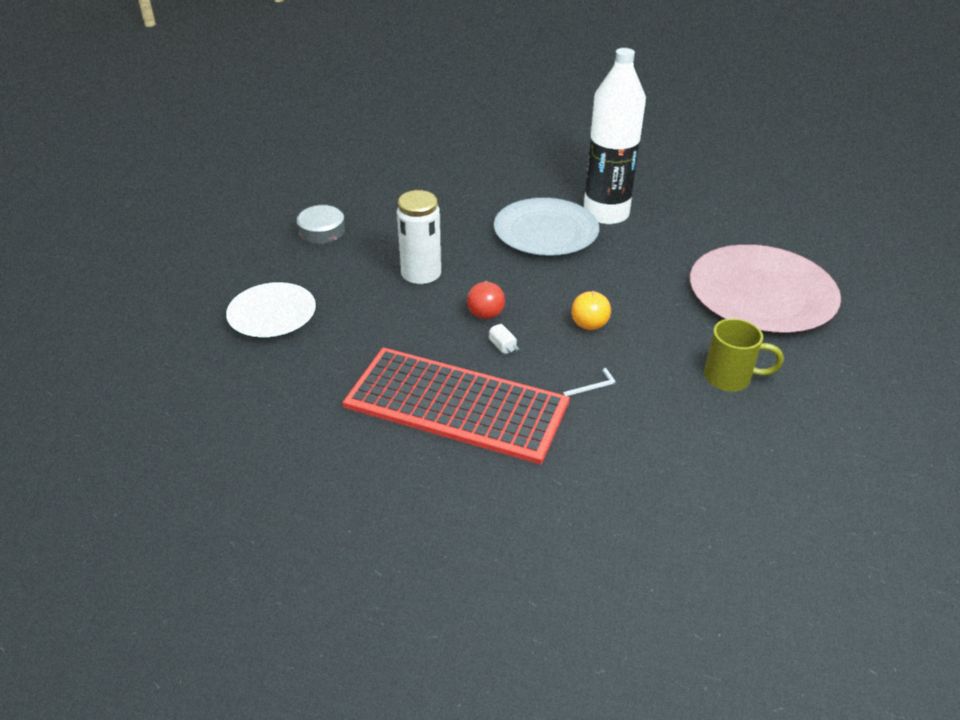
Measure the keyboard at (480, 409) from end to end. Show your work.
True size ≈ 29.7 cm
Endpoints: (363, 375), (555, 431)
Size in pixels = √((555 − 363)² + (431 − 375)²) = 200 px
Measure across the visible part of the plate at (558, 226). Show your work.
True size ≈ 19.3 cm
Endpoints: (494, 226), (598, 226)
Size in pixels = 598 − 494 = 104 px
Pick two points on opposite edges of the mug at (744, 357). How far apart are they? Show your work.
True size ≈ 10.0 cm
Endpoints: (737, 390), (753, 324)
Size in pixels = √((753 − 737)² + (390 − 324)²) = 68 px
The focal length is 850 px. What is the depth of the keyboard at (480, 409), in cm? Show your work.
Depth = focal length × true size ÷ size in pixels = 850 × 29.7 ÷ 200 = 126.2 cm
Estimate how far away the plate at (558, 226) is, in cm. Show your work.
Depth = focal length × true size ÷ size in pixels = 850 × 19.3 ÷ 104 = 157.7 cm
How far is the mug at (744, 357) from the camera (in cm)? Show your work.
Depth = focal length × true size ÷ size in pixels = 850 × 10.0 ÷ 68 = 125.0 cm
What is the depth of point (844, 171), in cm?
176.8
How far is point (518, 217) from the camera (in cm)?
161.3
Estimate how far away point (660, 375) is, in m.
1.294
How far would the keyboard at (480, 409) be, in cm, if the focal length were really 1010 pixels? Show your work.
Depth = focal length × true size ÷ size in pixels = 1010 × 29.7 ÷ 200 = 150.0 cm
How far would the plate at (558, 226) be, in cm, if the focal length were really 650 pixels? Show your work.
Depth = focal length × true size ÷ size in pixels = 650 × 19.3 ÷ 104 = 120.6 cm
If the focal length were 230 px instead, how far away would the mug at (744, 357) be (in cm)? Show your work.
Depth = focal length × true size ÷ size in pixels = 230 × 10.0 ÷ 68 = 33.8 cm
